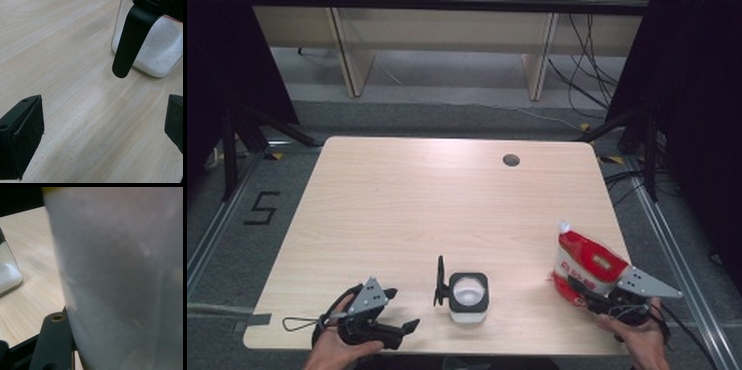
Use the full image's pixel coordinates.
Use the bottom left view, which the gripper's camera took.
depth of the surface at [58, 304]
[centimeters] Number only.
20.8
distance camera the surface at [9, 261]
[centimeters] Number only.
22.6
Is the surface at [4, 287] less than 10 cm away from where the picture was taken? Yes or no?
no
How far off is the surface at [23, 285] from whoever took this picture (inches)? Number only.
9.9
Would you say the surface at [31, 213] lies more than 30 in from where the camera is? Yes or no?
no
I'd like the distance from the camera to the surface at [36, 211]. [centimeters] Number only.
59.2
